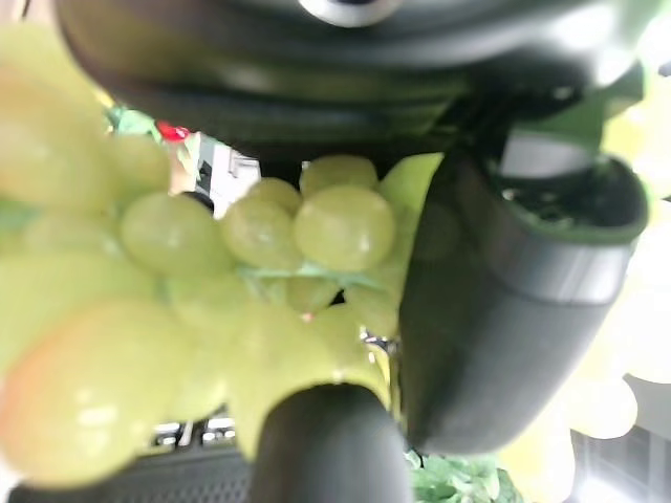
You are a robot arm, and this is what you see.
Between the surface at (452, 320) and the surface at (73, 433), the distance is 3.4 inches.
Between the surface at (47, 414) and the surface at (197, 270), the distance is 1.7 inches.
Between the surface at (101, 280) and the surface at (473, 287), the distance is 2.9 inches.
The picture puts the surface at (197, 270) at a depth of 3.0 inches.
